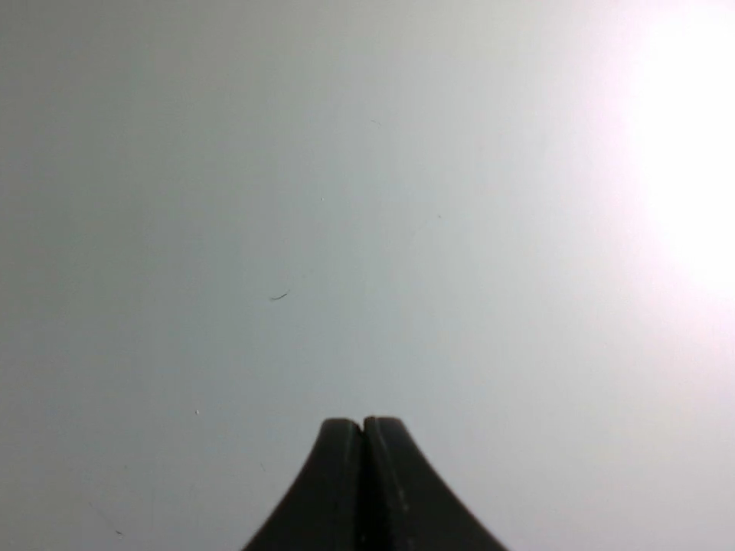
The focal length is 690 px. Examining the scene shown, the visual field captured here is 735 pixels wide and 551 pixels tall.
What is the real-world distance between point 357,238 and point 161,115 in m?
0.09

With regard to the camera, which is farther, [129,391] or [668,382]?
[668,382]

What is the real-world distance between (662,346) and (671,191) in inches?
2.66

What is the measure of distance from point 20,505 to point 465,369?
0.18m

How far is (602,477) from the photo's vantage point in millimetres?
302

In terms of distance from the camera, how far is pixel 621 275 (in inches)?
11.98

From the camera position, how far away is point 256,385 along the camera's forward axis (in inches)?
10.61

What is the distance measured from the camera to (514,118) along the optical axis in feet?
0.97

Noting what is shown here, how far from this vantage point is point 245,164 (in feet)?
0.89

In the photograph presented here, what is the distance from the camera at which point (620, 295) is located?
30.4 centimetres

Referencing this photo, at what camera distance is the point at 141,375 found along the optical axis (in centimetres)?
26.0

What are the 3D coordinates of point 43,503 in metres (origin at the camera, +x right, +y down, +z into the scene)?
(-0.120, 0.084, 0.252)

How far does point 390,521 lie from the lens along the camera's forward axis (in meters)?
0.08

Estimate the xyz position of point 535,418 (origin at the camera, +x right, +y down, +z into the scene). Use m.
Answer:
(0.071, 0.060, 0.295)

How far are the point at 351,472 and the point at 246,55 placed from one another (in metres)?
0.22

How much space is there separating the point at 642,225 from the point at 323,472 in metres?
0.25

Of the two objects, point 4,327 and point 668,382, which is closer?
point 4,327

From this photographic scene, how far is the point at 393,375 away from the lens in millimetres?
282

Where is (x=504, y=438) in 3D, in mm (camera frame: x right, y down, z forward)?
(57, 68, 292)

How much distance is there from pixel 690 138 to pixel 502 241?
9.8 cm
